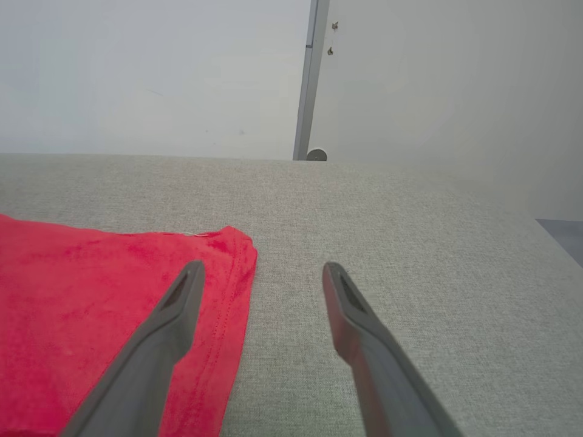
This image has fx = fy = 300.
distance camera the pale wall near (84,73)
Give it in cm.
47.4 cm
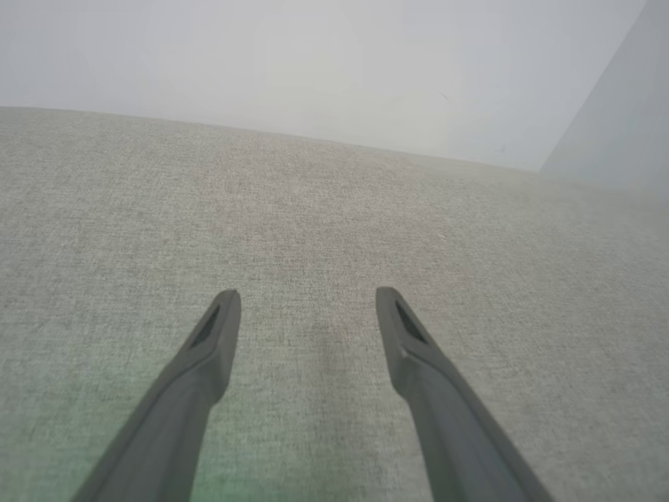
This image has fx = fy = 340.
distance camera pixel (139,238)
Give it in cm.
17.1 cm
